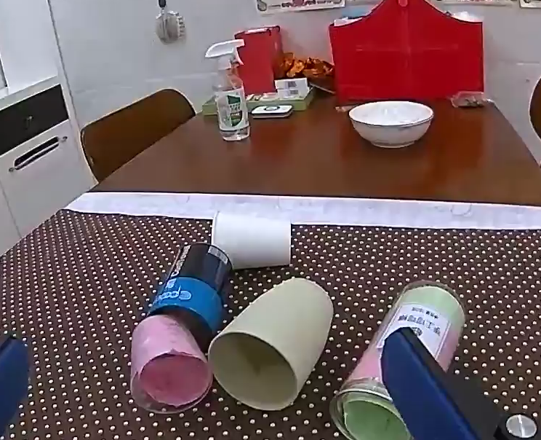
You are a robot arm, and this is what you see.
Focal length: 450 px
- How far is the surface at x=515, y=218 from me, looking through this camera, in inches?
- About 21.7in.
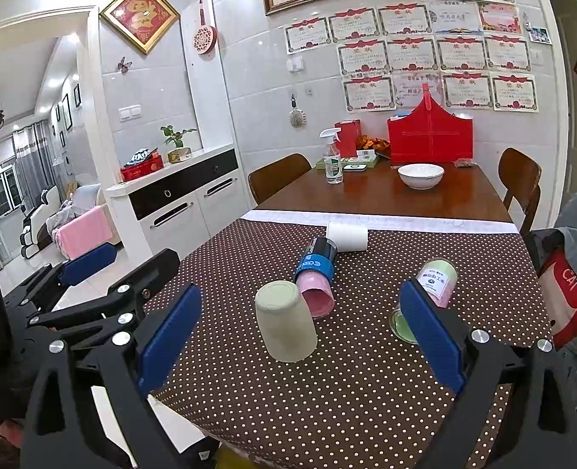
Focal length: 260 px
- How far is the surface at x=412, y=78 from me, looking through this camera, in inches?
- About 41.8in.
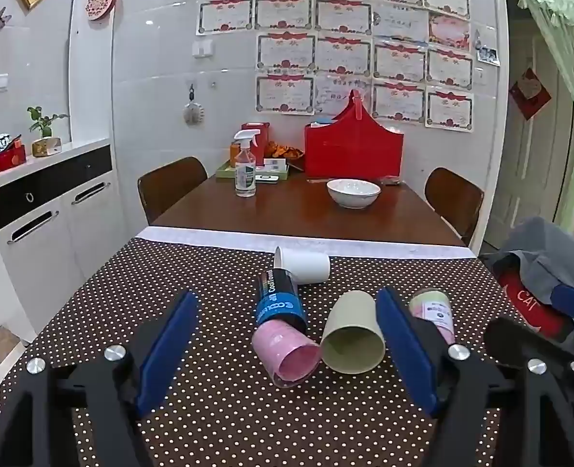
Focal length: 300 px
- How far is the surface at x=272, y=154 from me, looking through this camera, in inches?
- About 50.9in.
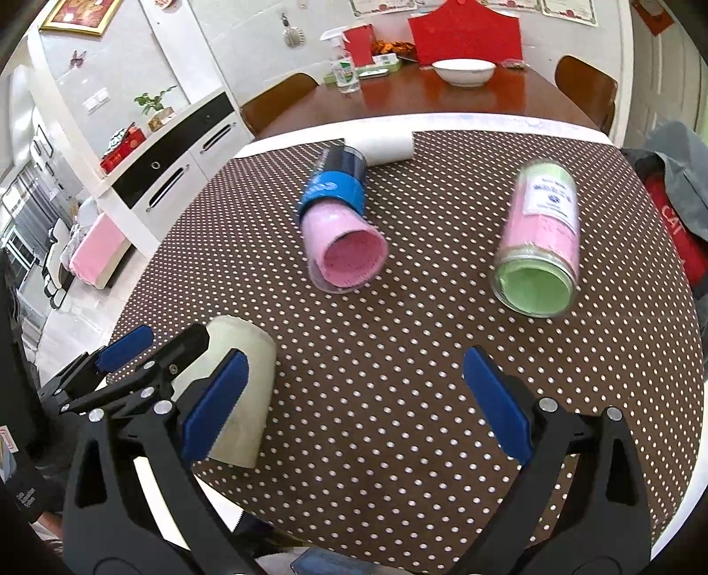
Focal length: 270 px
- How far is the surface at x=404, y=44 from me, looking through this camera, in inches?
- About 31.6in.
